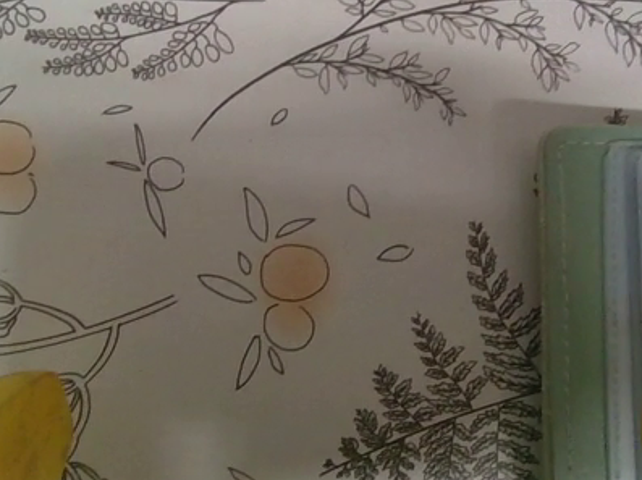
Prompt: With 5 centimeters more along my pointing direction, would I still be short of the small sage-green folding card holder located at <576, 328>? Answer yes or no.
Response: no

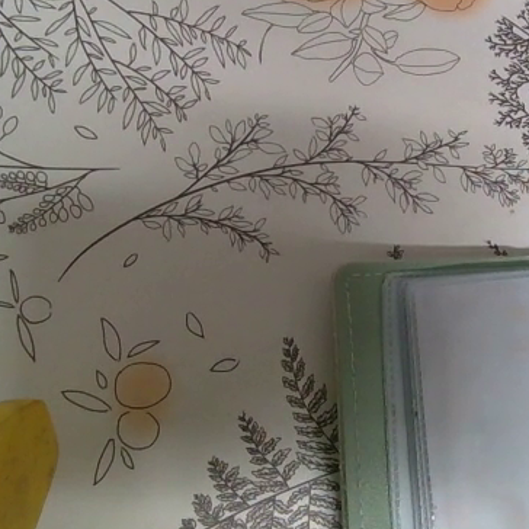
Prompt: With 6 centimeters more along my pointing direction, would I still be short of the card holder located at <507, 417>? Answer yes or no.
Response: no

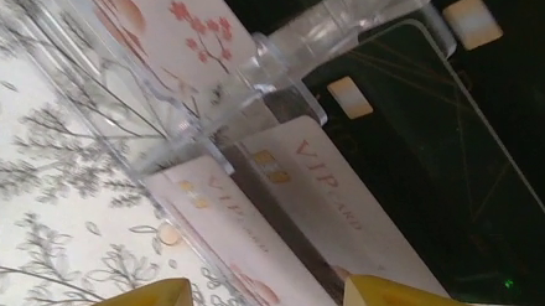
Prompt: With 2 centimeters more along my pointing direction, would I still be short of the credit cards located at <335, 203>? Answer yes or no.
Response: yes

